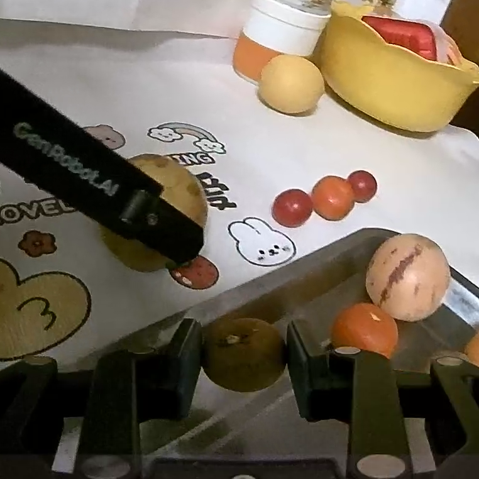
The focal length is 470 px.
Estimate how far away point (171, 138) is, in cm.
34.0
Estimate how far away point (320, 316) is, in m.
0.240
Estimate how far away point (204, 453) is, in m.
0.162
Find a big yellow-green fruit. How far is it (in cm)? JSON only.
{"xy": [293, 87], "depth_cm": 41.6}
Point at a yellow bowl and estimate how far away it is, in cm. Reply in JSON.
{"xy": [397, 87], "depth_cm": 44.4}
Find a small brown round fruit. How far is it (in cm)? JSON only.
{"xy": [244, 351], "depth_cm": 13.0}
